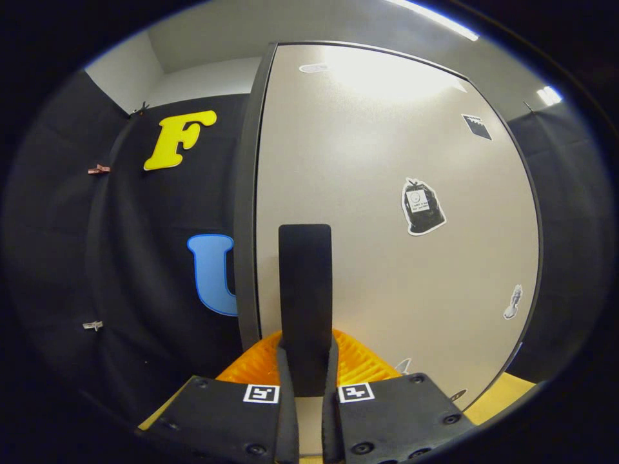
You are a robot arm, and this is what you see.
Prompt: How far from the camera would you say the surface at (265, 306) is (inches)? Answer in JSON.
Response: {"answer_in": 6.0}

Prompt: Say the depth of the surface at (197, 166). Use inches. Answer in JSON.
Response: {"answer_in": 24.8}

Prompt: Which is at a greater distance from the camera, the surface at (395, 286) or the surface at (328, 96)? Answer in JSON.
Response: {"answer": "surface at (328, 96)"}

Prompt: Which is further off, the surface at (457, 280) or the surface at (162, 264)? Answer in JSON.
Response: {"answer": "surface at (162, 264)"}

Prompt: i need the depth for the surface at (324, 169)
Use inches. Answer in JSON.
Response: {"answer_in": 6.5}

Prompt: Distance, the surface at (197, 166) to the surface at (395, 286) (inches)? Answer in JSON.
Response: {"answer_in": 29.0}

